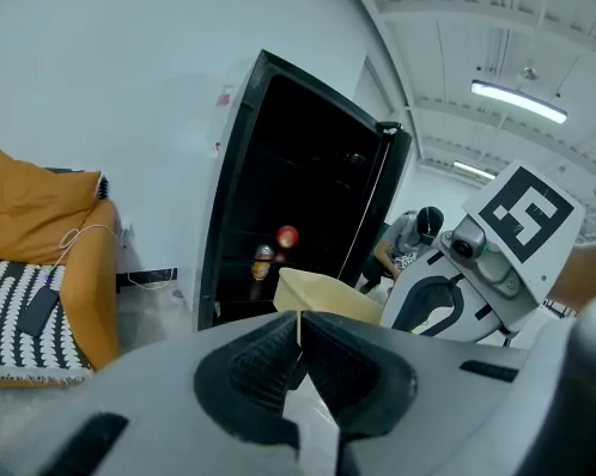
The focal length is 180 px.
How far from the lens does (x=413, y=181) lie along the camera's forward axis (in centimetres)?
446.7

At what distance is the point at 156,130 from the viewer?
609mm

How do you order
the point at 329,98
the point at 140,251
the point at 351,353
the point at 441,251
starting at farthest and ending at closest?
the point at 140,251, the point at 329,98, the point at 441,251, the point at 351,353

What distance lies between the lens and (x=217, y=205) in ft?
0.982

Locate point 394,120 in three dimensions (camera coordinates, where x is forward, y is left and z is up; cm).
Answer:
(255.1, -168.9, 202.8)

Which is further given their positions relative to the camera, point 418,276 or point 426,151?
point 426,151

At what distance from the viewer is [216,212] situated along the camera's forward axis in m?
0.304

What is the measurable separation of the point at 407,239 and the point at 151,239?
1717 millimetres

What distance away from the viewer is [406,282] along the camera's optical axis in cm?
15.6

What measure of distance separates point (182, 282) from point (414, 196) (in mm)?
5449

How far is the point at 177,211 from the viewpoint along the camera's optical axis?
2.816 ft

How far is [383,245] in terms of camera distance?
4.641 ft

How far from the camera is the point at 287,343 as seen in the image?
9.3cm

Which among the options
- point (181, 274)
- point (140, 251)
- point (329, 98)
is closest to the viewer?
point (329, 98)

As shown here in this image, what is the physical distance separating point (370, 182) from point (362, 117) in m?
0.161

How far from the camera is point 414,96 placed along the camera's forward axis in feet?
7.260

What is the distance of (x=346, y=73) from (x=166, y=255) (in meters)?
2.041

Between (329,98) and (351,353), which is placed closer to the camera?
(351,353)

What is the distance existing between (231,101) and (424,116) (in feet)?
12.416

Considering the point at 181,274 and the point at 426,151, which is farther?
the point at 426,151

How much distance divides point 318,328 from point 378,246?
150.3 cm

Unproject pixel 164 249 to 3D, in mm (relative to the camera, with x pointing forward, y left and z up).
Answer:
(899, 761, -76)

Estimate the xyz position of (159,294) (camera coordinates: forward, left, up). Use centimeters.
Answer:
(89.2, 80.5, -34.6)
